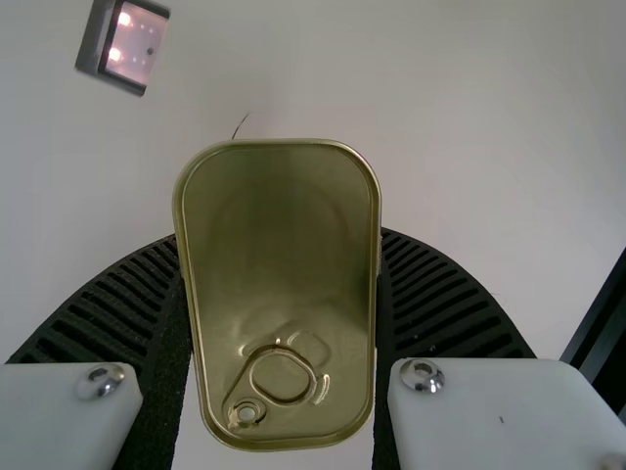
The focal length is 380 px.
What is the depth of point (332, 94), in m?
0.251
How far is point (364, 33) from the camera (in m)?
0.244
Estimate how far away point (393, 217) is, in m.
0.263
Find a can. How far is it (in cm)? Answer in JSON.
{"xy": [277, 217], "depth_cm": 10.6}
